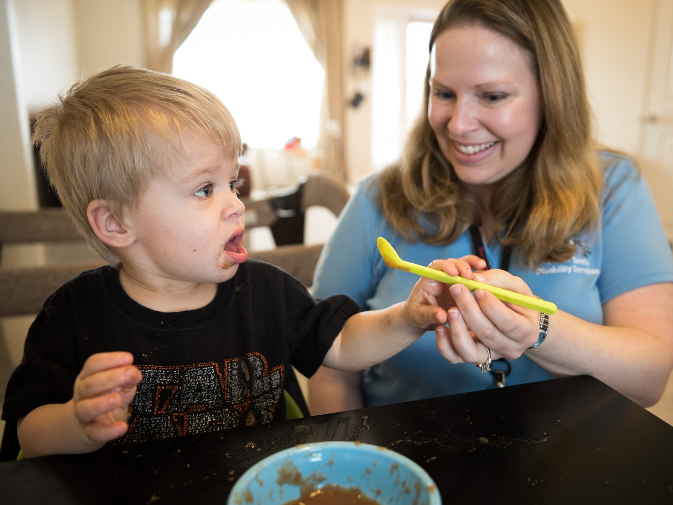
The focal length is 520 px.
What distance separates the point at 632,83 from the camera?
14.1 feet

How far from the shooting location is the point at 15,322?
1.16 meters

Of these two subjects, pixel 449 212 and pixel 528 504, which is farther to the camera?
pixel 449 212

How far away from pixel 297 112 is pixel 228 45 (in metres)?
1.20

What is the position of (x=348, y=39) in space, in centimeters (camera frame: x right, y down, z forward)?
(16, -282, 686)

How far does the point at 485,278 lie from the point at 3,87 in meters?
2.33

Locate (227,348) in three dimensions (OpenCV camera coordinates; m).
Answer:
(-0.18, 0.16, 0.85)

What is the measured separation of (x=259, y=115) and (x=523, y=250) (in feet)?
20.6

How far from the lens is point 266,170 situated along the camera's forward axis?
274 inches

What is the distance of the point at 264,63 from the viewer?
22.0ft

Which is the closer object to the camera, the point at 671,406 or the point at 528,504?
the point at 528,504

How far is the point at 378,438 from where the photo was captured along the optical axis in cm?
61

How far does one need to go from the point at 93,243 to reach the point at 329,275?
488 mm

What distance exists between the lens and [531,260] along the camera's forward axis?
1.03 meters

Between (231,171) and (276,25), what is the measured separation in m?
6.50

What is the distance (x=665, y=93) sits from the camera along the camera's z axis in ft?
12.9

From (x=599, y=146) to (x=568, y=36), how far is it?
1.16ft

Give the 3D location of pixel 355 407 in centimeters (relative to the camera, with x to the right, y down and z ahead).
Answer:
(4, 33, 111)

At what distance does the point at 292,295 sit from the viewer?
0.92m

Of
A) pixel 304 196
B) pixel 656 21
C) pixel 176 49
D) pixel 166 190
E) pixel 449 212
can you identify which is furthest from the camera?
pixel 176 49

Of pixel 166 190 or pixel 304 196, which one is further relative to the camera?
pixel 304 196

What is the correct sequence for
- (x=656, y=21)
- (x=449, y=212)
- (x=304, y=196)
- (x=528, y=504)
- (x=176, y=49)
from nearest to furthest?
(x=528, y=504)
(x=449, y=212)
(x=304, y=196)
(x=656, y=21)
(x=176, y=49)

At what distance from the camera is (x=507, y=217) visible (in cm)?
112
